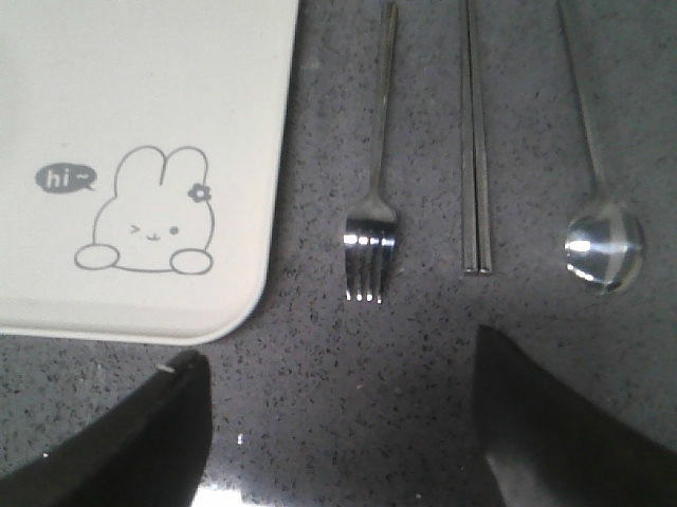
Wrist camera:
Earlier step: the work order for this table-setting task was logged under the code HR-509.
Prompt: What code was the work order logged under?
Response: The work order was logged under the code HR-509.

Prompt: Is the fork @ column 373, row 233 more than 7 inches from where the picture was taken? Write 1 for yes and 0 for no.
Response: 1

Prompt: From this vantage point, how far off is the tray @ column 159, row 127? Measure in inches.
Response: Depth: 11.1 inches.

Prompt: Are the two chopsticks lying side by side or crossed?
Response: Side by side

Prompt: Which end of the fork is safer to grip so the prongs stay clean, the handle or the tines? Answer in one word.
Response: Handle

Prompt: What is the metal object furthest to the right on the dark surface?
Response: It is a metal spoon.

Prompt: Where along the depth axis is the point at column 370, row 427, counting from the camera? Measure in inches.
Response: Approximately 8.9 inches.

